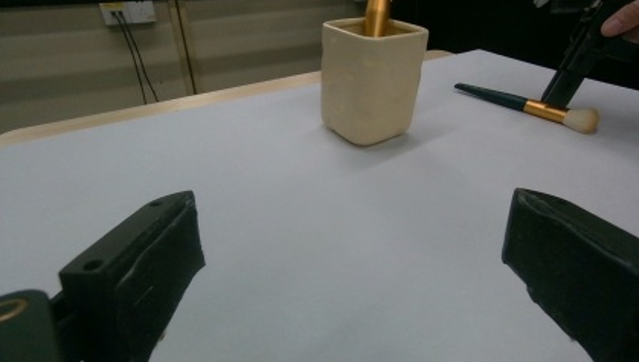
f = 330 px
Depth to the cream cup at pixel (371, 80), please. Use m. 0.296m.
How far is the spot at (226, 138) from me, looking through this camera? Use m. 0.354m.
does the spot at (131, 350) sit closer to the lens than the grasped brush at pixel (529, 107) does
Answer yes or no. Yes.
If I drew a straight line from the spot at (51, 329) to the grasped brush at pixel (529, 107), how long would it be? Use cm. 49.2cm.
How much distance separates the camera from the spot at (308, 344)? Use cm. 17.5cm.
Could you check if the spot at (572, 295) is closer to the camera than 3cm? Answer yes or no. No.
